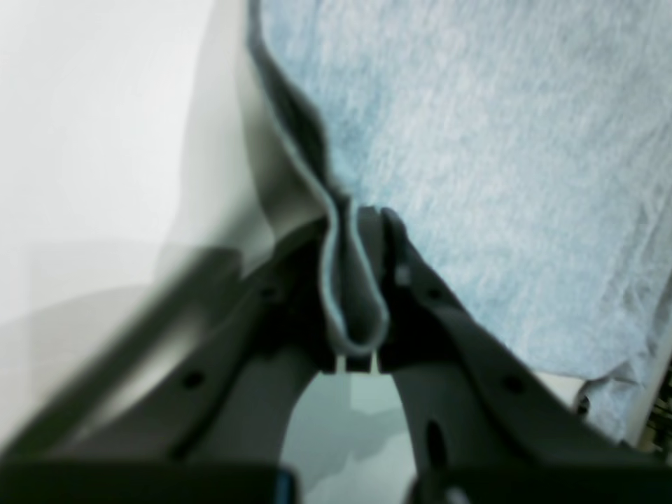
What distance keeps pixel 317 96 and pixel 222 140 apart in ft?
0.100

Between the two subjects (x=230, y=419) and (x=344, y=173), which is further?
(x=344, y=173)

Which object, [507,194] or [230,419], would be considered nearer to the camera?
[230,419]

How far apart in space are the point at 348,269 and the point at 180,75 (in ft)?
0.216

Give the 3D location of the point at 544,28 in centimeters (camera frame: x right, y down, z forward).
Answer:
(8.7, -9.3, 15.3)

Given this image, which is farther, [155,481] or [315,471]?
[315,471]

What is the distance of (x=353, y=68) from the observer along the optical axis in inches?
4.64

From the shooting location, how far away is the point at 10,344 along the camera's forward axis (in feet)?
0.324

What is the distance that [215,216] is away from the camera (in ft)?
0.375

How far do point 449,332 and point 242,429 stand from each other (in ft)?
0.137

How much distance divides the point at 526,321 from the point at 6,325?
7.94 inches

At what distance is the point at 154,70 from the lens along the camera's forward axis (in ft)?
0.321

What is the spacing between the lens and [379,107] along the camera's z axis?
0.411ft

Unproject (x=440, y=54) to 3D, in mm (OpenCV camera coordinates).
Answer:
(37, -69, 131)

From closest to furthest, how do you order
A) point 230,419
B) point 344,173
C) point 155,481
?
point 155,481 → point 230,419 → point 344,173

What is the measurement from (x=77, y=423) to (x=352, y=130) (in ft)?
0.388

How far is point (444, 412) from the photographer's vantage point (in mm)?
72

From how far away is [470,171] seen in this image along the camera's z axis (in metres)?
0.151

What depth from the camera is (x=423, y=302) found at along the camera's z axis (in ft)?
0.272

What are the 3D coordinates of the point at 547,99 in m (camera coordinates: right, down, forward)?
(0.094, -0.068, 0.163)

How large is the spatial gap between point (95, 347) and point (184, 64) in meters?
0.080

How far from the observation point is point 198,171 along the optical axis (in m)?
0.109

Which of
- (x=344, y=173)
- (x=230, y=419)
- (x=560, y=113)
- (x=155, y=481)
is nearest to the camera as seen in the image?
(x=155, y=481)
